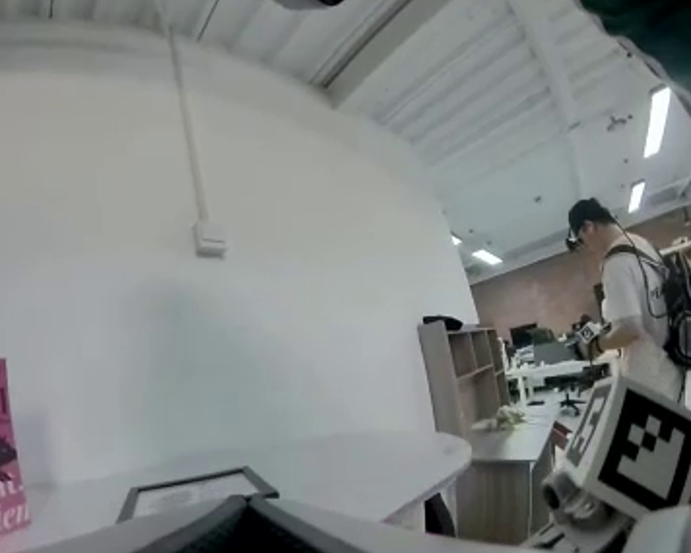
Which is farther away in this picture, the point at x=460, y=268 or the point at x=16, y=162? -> the point at x=460, y=268
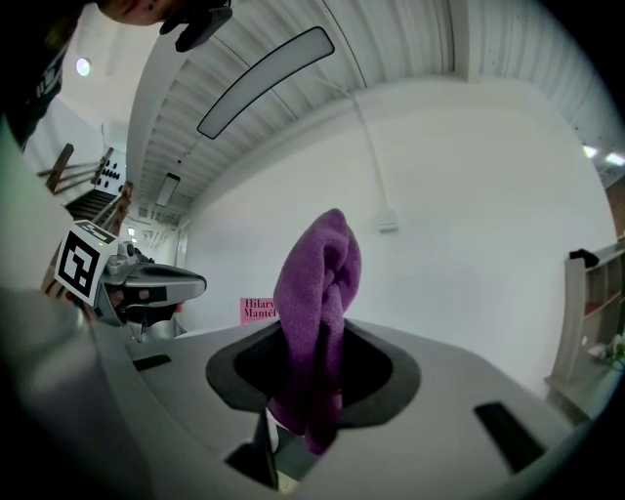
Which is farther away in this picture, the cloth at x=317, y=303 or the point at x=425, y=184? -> the point at x=425, y=184
